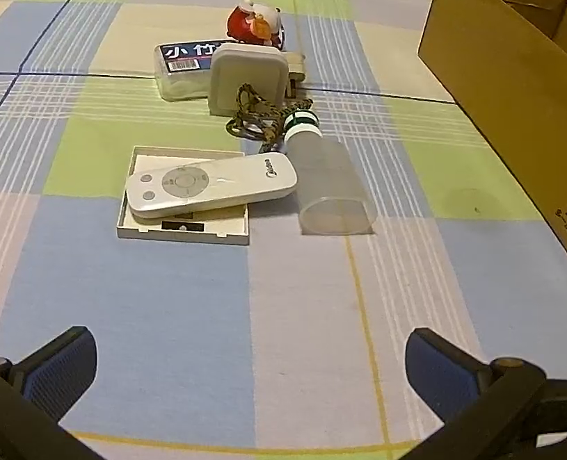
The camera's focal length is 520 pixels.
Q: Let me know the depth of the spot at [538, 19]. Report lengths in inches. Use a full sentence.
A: Along the camera's viewing axis, the spot at [538, 19] is 22.8 in out.
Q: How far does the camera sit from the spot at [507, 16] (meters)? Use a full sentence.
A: The spot at [507, 16] is at a depth of 0.419 m.
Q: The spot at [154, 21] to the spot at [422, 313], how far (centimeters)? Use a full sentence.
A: A string stretched from the spot at [154, 21] to the spot at [422, 313] would measure 44.4 cm.
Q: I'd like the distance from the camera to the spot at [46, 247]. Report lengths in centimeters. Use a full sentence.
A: In this image, the depth of the spot at [46, 247] is roughly 31.5 cm.
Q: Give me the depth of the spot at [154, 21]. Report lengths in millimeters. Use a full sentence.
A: From the viewpoint of this photo, the spot at [154, 21] is 556 mm away.
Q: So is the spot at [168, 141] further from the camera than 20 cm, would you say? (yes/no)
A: yes
